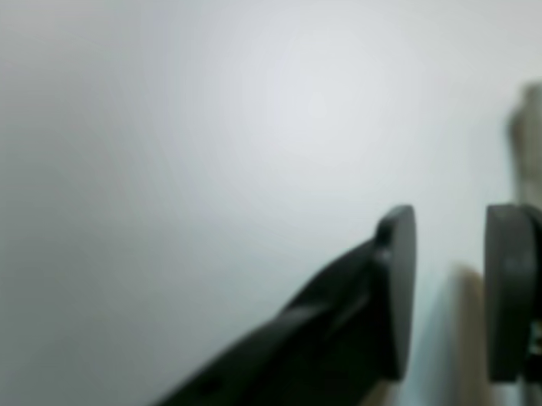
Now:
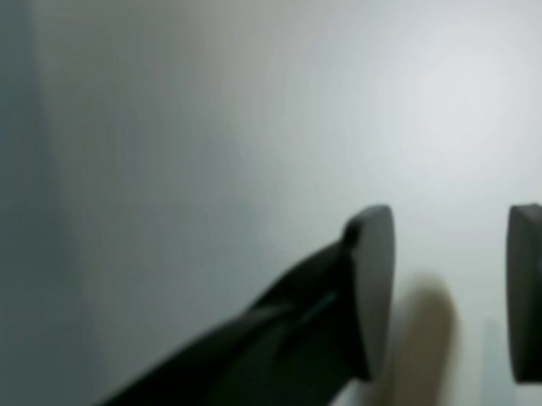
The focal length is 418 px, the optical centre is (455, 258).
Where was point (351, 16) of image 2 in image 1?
out of view
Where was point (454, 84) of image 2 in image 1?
out of view
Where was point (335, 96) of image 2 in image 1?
out of view
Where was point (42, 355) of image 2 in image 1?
out of view
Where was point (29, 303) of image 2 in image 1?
out of view
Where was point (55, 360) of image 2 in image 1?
out of view
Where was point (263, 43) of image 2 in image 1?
out of view
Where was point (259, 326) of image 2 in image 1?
on the gripper
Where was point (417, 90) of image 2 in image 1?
out of view
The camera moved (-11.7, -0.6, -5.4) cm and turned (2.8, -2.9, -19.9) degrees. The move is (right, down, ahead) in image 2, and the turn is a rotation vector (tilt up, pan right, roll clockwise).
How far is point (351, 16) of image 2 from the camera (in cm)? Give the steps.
In image 1: out of view, so can't triangulate
Depth by eye ≈ 15.2 cm
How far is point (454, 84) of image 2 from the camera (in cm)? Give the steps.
In image 1: out of view, so can't triangulate
Depth by eye ≈ 16.2 cm
